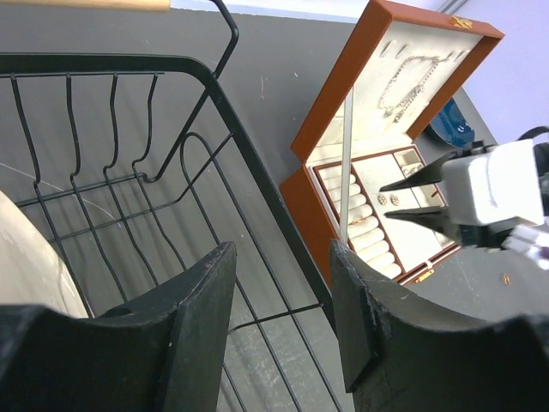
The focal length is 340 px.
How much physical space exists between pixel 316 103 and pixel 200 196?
159 mm

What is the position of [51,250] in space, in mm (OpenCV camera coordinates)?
(-180, 34, 262)

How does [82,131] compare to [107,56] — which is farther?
[82,131]

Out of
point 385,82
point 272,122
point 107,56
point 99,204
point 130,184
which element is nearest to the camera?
point 107,56

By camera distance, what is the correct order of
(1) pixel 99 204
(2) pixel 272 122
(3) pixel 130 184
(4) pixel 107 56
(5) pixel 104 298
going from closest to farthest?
(4) pixel 107 56 < (5) pixel 104 298 < (1) pixel 99 204 < (3) pixel 130 184 < (2) pixel 272 122

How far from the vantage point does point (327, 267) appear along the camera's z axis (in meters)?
0.389

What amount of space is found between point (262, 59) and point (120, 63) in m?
0.337

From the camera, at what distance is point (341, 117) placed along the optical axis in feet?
1.231

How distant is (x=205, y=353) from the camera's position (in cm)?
9.4

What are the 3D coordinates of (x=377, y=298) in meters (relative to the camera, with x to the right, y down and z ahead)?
(0.025, 0.023, 0.084)

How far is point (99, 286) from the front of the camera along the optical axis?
0.286m

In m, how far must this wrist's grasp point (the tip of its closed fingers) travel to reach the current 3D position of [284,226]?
0.078

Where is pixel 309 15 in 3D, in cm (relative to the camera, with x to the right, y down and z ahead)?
(5.7, -35.7, 62.3)

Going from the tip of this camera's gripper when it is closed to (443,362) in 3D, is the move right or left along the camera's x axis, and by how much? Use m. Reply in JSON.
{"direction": "right", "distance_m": 0.023}

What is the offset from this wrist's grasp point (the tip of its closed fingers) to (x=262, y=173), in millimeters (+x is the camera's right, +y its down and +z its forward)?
(-12, -41, 79)

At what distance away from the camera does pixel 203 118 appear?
40.9cm

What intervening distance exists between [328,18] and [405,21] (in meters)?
0.440

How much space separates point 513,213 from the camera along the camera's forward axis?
19.4cm

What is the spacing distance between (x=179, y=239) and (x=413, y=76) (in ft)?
1.055

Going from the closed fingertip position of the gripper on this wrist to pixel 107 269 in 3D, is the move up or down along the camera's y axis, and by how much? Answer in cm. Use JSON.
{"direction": "down", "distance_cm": 3.6}

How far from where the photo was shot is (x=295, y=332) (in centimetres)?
36.3

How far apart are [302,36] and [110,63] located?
0.455 m

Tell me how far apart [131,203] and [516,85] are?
0.921m

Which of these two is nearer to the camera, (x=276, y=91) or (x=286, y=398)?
(x=286, y=398)

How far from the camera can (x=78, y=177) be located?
31.2cm

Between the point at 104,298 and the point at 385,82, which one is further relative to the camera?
the point at 385,82

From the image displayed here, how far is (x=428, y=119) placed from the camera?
48.5cm
